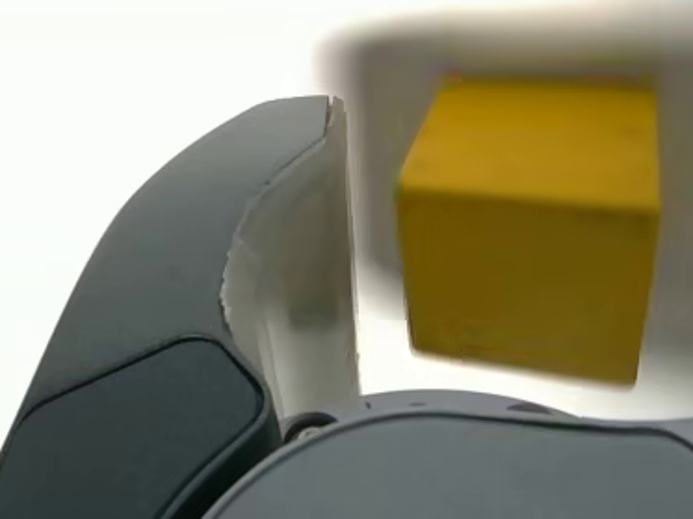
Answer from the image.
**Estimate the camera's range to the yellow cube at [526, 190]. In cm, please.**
roughly 11.7 centimetres

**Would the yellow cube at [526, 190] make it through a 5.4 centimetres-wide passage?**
yes

